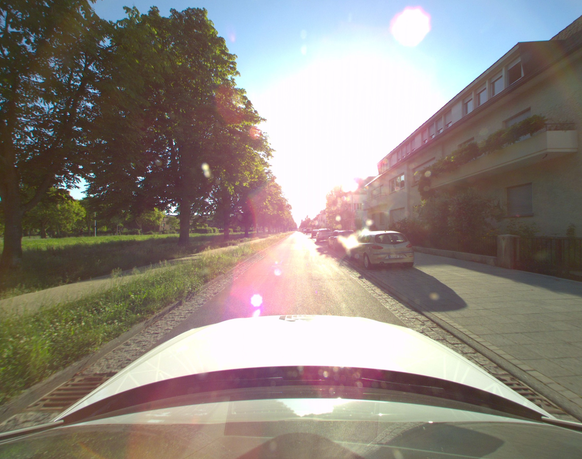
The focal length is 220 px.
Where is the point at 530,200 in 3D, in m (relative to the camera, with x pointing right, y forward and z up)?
(10.20, 9.37, 1.22)

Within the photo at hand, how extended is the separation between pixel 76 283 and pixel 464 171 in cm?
1626

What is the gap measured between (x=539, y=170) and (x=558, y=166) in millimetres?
659

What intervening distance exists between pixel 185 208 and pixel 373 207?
803 inches

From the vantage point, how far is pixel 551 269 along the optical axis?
606 cm

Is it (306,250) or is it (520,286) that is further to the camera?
(306,250)

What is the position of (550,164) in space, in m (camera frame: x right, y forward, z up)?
(9.99, 8.46, 2.46)

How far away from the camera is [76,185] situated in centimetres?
990

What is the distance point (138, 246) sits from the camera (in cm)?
1520

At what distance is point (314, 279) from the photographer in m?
6.70

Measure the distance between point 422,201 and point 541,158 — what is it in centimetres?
644

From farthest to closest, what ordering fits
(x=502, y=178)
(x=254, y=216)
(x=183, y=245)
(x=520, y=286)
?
(x=254, y=216), (x=183, y=245), (x=502, y=178), (x=520, y=286)

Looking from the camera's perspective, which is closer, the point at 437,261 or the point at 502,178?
the point at 437,261

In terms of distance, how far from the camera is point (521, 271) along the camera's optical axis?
661 cm

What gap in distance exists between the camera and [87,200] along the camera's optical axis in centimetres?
1303

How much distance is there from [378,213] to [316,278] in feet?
73.6

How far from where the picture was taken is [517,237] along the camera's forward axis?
7094 mm

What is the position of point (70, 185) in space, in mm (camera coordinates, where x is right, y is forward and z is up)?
(-9326, 9671, 1846)

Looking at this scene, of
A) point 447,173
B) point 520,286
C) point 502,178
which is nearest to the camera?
point 520,286

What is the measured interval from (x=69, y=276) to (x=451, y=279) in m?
10.5

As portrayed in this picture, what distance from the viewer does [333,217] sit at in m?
39.9

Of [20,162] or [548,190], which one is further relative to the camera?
[548,190]

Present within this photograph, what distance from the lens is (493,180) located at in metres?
11.0
